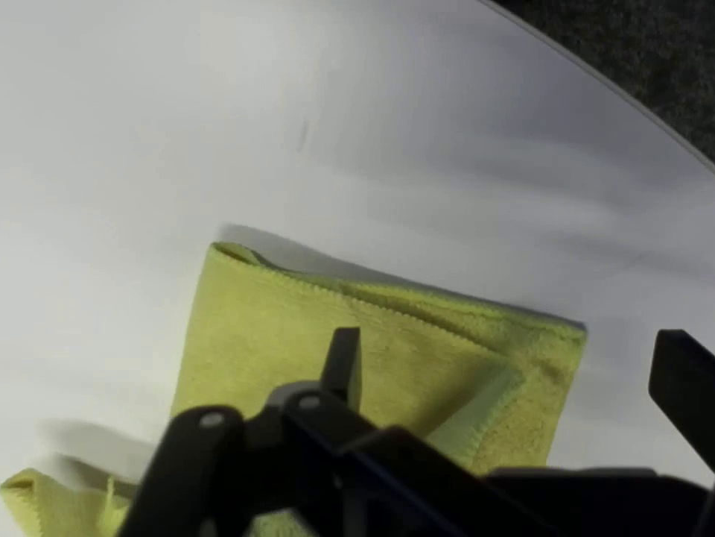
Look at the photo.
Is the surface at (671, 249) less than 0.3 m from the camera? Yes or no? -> Yes.
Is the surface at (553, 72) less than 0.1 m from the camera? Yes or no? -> No.
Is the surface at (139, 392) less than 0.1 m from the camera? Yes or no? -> No.
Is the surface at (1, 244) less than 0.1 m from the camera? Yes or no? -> No.
